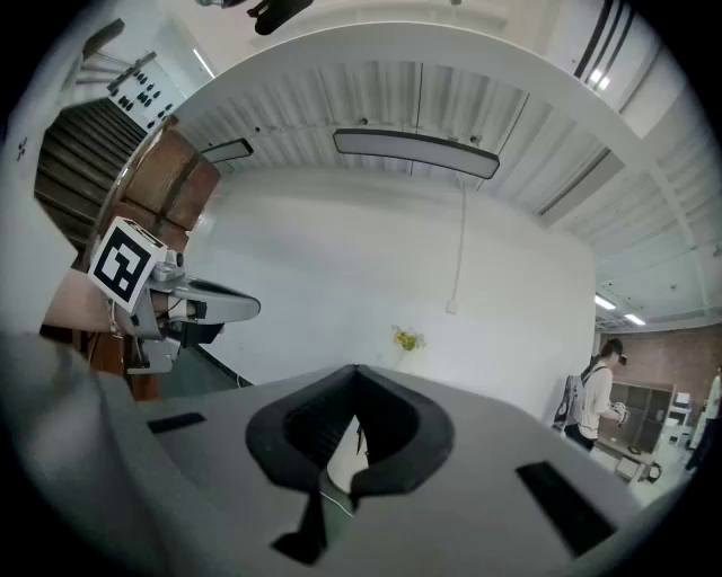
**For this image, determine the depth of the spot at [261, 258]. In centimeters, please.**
165.5 cm

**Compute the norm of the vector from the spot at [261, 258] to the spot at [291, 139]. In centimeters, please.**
140.2 cm

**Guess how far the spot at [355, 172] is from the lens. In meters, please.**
1.726 m

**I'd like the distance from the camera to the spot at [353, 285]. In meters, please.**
1.447 m

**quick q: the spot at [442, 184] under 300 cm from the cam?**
Yes

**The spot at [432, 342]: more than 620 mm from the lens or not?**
Yes

